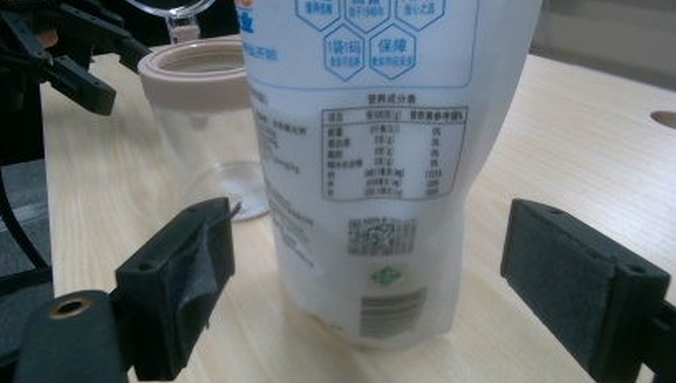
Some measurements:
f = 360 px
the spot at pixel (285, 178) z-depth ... 114 millimetres
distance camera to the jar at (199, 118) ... 187 millimetres
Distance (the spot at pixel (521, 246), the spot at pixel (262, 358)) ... 121 millimetres
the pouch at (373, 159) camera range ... 103 millimetres
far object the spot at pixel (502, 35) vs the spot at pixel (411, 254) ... the spot at pixel (411, 254)
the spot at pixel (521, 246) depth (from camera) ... 88 millimetres
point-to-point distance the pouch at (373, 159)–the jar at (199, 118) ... 121 millimetres
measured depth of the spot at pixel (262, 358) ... 159 millimetres
